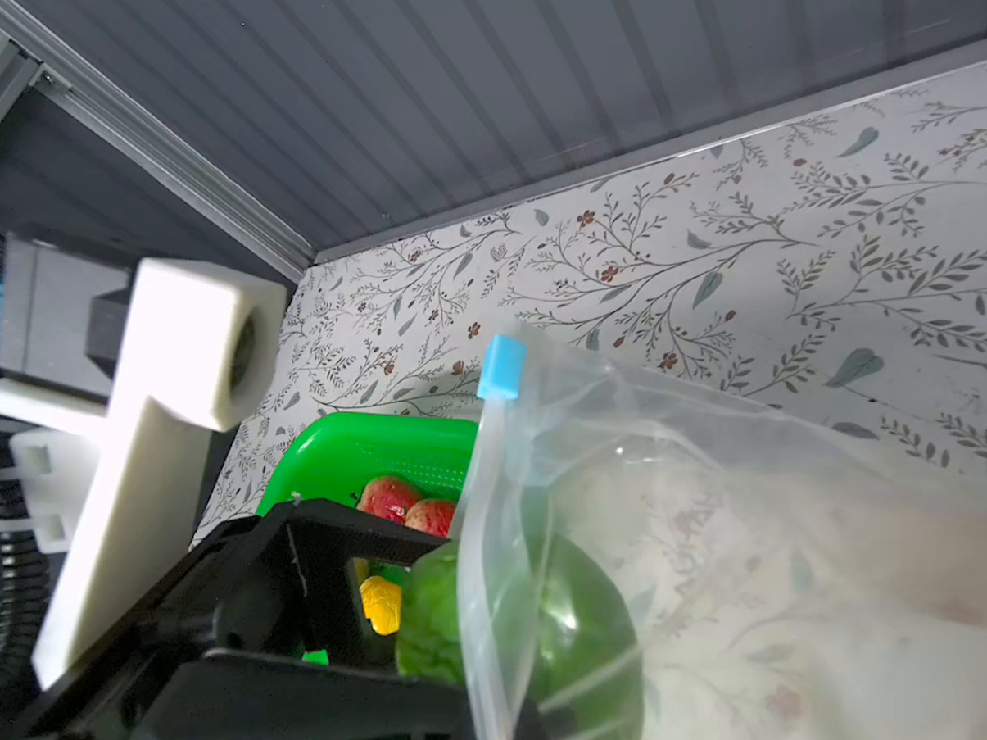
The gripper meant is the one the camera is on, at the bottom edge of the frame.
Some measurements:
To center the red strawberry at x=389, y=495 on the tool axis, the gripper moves 3.4 in left and 6.8 in down.
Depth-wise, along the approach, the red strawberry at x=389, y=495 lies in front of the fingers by 12.6 in.
